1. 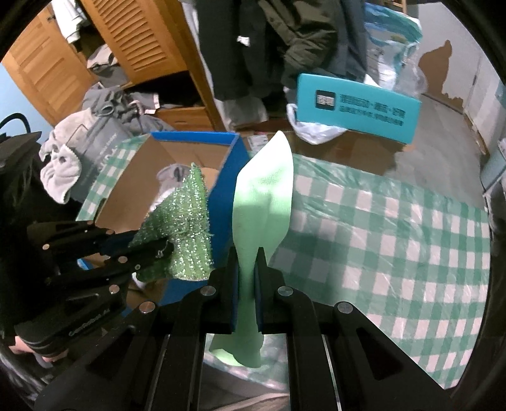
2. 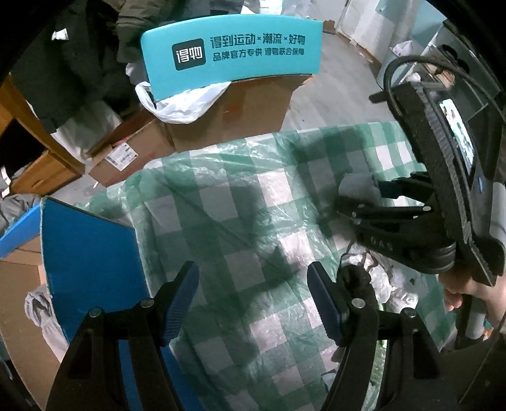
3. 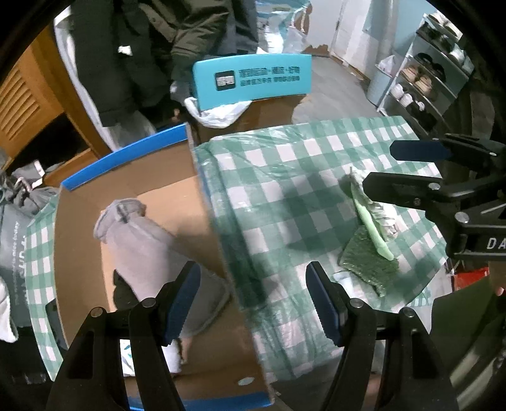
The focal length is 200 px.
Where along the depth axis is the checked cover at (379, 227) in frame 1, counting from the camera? 28.0 centimetres.
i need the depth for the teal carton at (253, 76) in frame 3 41.5 centimetres.
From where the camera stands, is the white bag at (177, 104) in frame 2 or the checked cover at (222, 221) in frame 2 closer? The checked cover.
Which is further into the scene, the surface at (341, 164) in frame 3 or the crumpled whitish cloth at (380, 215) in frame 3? The surface at (341, 164) in frame 3.
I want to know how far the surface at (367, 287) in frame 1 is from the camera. 24.8 centimetres.
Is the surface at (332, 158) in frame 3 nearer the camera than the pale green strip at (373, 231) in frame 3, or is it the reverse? The pale green strip at (373, 231) in frame 3.
